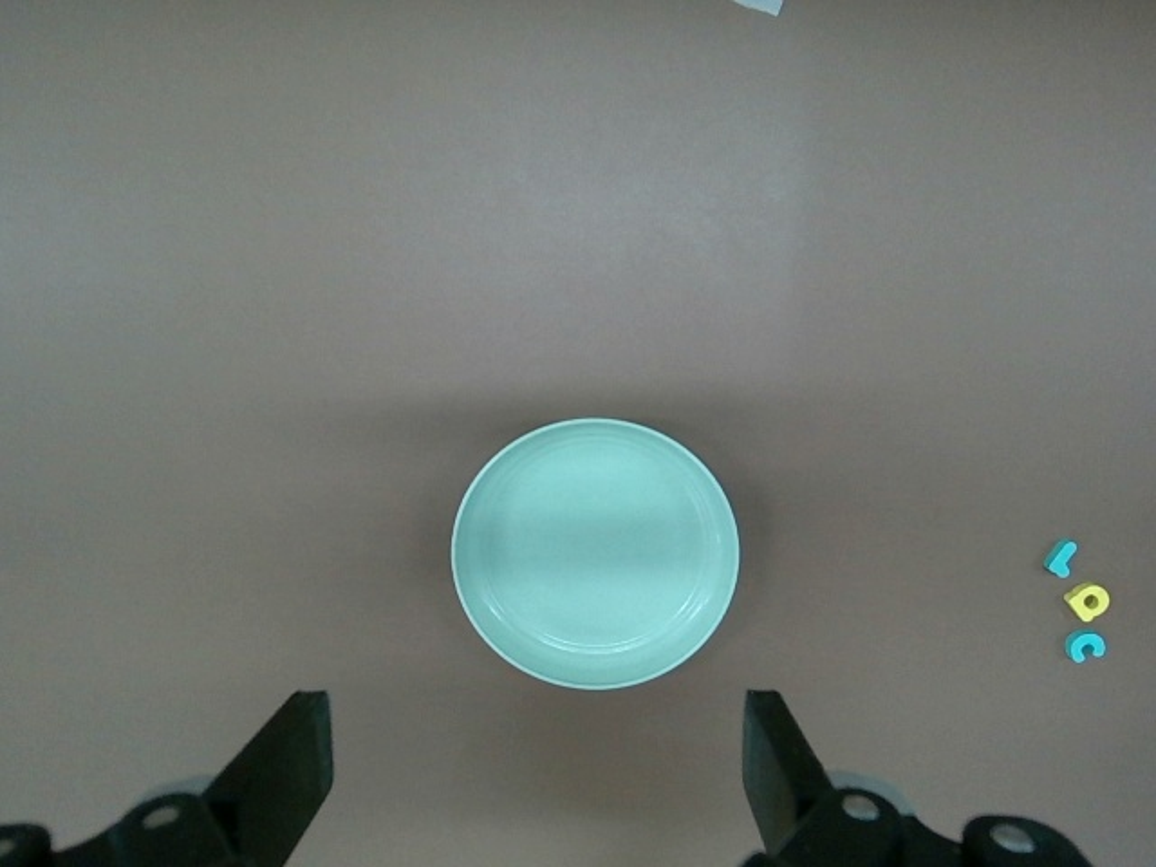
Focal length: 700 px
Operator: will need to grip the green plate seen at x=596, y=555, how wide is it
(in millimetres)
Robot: 196 millimetres.
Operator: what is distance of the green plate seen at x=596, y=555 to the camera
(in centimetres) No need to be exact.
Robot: 50 centimetres.
